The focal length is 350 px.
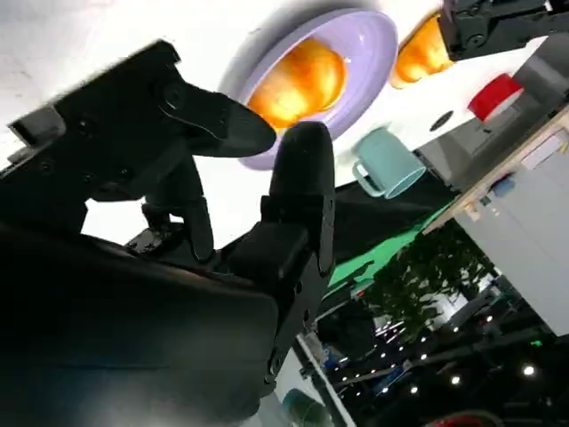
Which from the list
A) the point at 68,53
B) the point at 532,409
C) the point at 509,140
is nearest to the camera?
the point at 68,53

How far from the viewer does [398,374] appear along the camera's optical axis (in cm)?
537.4

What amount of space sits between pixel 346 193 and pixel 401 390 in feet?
17.516

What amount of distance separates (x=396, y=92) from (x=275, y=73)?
264 mm

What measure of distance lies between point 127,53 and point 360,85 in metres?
0.257

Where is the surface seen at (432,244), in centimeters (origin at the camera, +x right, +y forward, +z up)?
(171.7, 404.0, -31.7)

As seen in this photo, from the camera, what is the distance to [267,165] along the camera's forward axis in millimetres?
392

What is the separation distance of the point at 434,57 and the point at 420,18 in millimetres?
43

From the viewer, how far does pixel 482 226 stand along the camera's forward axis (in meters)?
2.334

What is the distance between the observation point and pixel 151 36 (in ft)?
0.725

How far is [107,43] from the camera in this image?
20.9 cm

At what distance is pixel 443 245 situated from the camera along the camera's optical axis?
3.958m

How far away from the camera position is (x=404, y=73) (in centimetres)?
40.1

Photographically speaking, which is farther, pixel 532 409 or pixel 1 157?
pixel 532 409

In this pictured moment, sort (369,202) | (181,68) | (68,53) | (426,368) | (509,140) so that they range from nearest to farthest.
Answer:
1. (68,53)
2. (181,68)
3. (369,202)
4. (509,140)
5. (426,368)

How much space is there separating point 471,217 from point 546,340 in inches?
120.04

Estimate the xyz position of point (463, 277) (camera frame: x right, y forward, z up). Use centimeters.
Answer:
(209.4, 405.6, -71.6)

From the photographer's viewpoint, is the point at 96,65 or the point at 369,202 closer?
the point at 96,65

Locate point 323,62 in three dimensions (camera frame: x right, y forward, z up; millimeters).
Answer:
(31, 284, 127)

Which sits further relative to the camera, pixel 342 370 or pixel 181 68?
pixel 342 370

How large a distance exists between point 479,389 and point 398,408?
121.8 centimetres

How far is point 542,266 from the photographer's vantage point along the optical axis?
6.914 feet

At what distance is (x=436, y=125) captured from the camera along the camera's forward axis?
2.353ft
